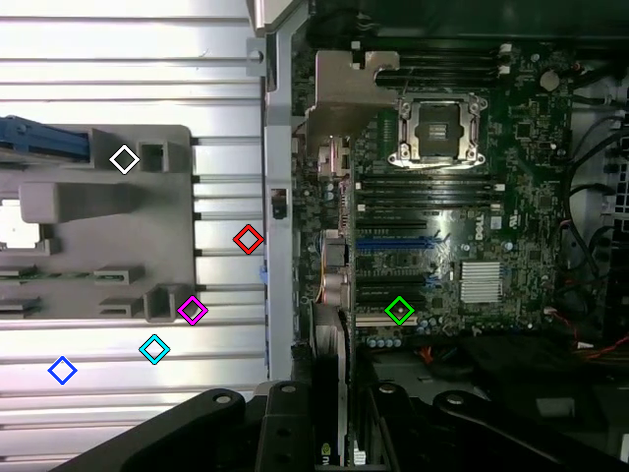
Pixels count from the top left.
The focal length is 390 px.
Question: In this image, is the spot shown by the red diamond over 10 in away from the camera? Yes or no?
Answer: yes

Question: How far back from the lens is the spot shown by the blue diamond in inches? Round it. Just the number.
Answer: 17

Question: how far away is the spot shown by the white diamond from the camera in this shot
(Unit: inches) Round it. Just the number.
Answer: 16

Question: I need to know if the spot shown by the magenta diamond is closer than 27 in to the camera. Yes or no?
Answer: yes

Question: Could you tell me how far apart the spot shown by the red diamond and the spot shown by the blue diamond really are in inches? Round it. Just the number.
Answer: 10

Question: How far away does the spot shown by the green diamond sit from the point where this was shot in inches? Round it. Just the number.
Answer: 16

